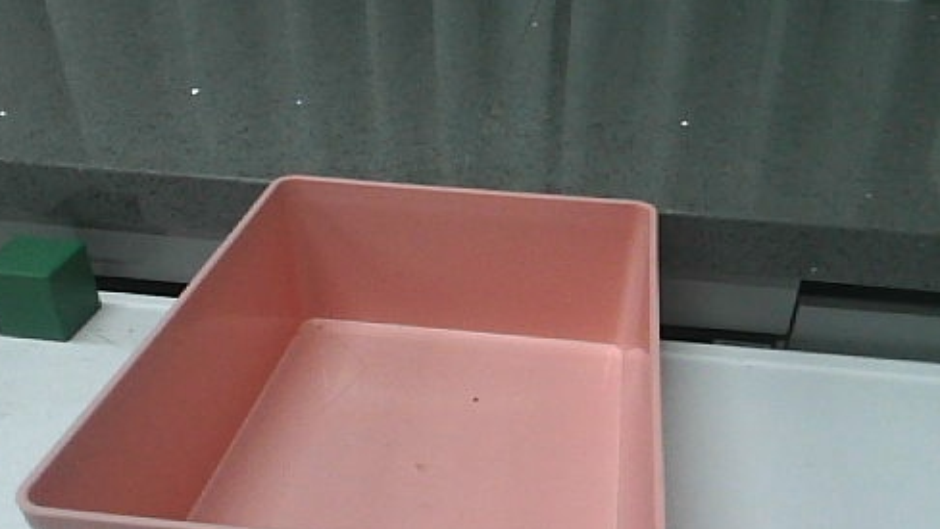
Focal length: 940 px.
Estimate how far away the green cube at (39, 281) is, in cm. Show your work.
True size ≈ 6.5 cm
Opposite edges: (39, 239), (39, 337)
Size in pixels = 337 − 239 = 98 px
Depth = focal length × true size ÷ size in pixels = 940 × 6.5 ÷ 98 = 62.3 cm
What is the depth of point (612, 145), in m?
0.69
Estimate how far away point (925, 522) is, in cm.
50.1
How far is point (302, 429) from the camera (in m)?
0.55
